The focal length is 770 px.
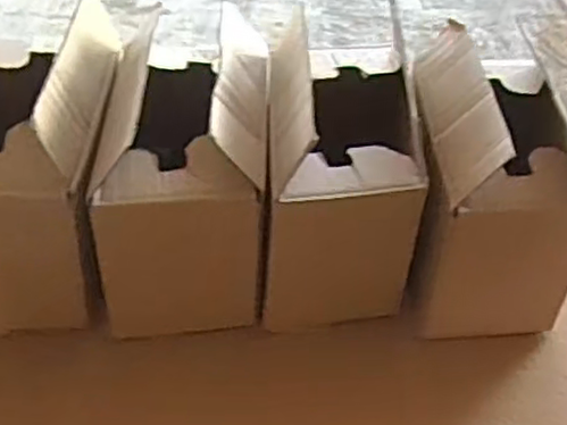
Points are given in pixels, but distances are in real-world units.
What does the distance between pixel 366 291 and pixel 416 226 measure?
0.089 metres

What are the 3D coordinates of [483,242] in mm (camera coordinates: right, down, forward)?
(165, 25, 625)

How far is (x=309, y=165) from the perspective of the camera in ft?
2.067

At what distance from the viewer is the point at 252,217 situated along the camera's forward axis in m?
0.614

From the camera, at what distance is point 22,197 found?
605 millimetres

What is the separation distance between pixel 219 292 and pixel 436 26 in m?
2.377

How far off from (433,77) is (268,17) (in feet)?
7.187

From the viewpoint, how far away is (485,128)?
61.2 cm

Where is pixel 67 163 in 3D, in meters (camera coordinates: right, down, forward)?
(-0.163, -0.037, 0.591)

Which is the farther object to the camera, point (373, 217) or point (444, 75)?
point (444, 75)

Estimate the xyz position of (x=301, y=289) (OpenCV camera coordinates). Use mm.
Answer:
(16, 69, 682)

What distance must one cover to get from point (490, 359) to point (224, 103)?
1.108 feet

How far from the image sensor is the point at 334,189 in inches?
24.15

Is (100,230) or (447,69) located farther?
(447,69)

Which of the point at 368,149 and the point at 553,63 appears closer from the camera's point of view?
the point at 368,149

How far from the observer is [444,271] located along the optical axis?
2.135 ft

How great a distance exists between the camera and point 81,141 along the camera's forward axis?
0.622m

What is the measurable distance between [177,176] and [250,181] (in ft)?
0.188

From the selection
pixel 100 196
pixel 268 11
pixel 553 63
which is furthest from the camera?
pixel 268 11

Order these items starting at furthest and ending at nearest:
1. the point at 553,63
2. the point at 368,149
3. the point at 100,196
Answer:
1. the point at 553,63
2. the point at 368,149
3. the point at 100,196

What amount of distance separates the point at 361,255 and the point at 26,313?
0.290 m

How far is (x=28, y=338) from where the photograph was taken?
0.683 metres

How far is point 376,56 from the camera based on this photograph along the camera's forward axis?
2.529ft
